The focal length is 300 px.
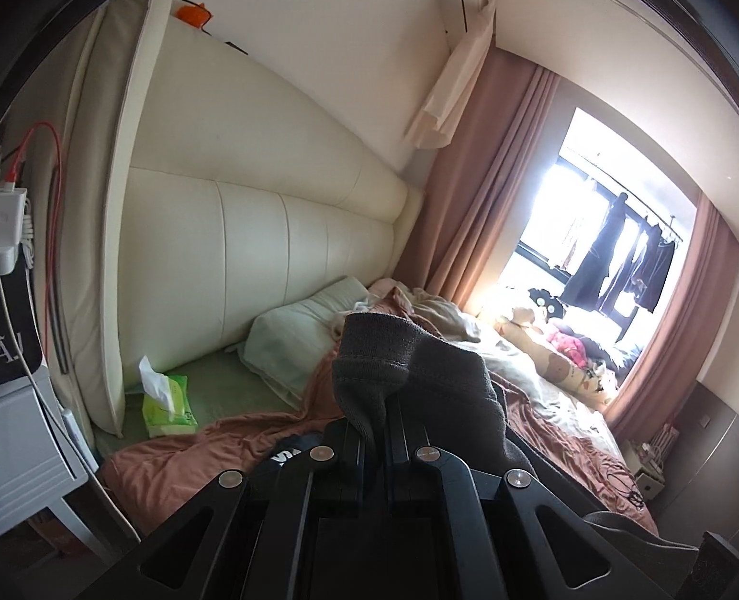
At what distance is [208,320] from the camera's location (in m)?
0.511

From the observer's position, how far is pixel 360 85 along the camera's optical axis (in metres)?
0.778

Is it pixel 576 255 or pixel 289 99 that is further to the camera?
pixel 576 255

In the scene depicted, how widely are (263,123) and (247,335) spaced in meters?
0.479

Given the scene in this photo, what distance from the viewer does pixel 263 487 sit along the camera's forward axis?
6.7 centimetres

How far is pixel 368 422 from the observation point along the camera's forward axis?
9.8 centimetres

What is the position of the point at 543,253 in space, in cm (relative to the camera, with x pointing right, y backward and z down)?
(159.1, -233.6, -44.8)

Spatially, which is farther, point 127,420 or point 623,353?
point 623,353

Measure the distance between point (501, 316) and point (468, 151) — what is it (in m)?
1.036

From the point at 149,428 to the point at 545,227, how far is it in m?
2.903

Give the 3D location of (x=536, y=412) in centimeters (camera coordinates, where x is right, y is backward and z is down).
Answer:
(73.8, -107.8, 48.5)

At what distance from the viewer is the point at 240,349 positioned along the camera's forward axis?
2.161ft

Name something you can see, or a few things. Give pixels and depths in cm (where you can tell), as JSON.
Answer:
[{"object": "white nightstand", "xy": [20, 446]}, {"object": "grey garment", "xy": [408, 360]}, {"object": "cream padded headboard", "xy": [274, 255], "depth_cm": 64.6}, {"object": "pale pillow", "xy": [297, 341], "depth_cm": 64.5}, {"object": "green tissue pack", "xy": [168, 408], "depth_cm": 35.7}]

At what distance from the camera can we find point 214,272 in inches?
19.19

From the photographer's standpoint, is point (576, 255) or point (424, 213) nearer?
point (424, 213)

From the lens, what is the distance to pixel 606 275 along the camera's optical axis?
173.1 cm

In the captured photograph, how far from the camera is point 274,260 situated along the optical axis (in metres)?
0.653

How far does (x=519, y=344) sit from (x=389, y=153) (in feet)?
4.569
